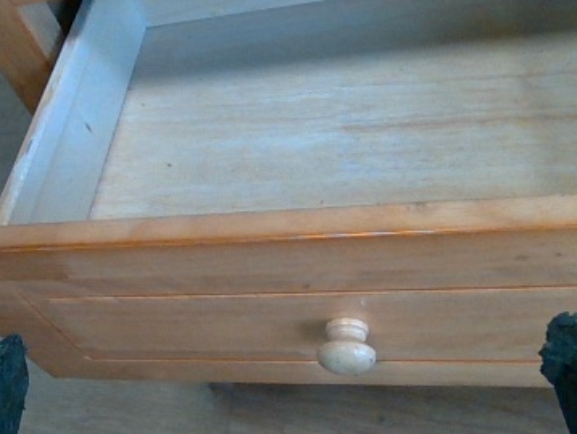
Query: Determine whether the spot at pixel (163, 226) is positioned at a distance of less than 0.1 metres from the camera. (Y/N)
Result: N
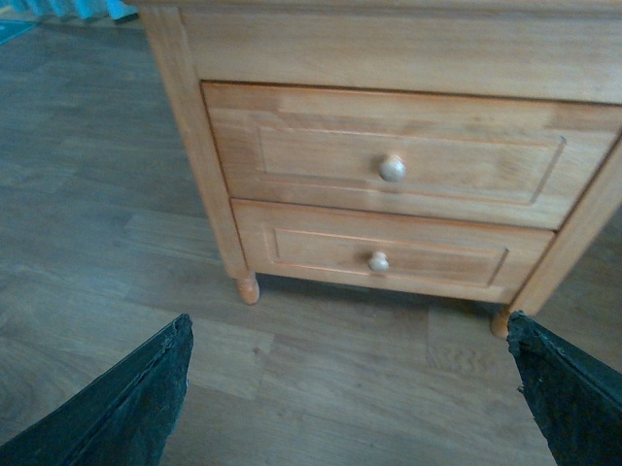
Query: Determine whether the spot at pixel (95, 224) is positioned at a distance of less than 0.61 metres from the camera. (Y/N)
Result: N
